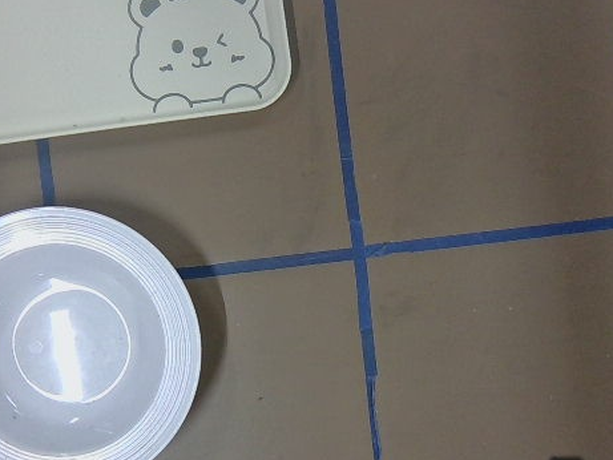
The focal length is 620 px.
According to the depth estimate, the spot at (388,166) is 50 centimeters from the camera.
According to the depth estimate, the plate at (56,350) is 50 centimeters from the camera.
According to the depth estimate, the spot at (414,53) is 50 centimeters from the camera.
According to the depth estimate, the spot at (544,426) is 50 centimeters from the camera.
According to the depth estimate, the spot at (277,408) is 50 centimeters from the camera.
